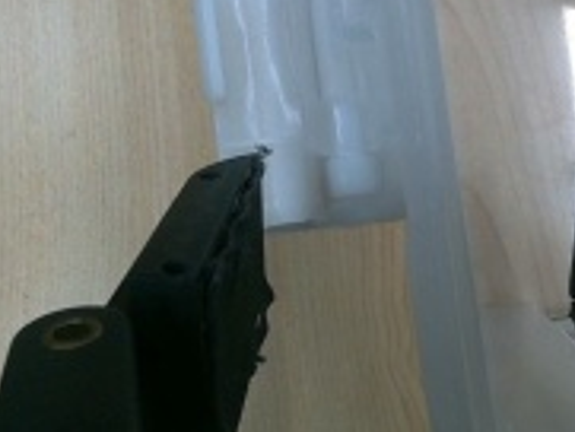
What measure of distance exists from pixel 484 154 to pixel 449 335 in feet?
0.32

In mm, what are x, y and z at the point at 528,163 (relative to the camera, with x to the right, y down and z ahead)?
(58, -12, 159)

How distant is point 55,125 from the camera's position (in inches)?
7.27

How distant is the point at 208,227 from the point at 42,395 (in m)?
0.03

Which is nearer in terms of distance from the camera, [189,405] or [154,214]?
[189,405]

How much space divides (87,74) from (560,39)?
0.392 ft

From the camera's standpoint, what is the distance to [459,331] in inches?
2.85

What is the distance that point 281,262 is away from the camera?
17.3 cm

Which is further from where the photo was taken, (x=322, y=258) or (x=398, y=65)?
(x=322, y=258)

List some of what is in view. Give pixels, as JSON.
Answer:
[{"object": "moulded translucent latch", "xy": [284, 71]}]

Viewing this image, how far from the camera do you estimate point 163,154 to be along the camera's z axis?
0.18 meters

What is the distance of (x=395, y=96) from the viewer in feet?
0.24

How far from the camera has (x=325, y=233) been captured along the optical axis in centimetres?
17.0

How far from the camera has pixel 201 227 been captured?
0.274 feet

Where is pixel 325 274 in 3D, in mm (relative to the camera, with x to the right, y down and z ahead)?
(10, 14, 171)

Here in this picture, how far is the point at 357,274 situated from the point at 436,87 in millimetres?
100

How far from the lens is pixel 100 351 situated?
0.222 ft

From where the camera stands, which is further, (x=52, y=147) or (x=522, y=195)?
(x=52, y=147)
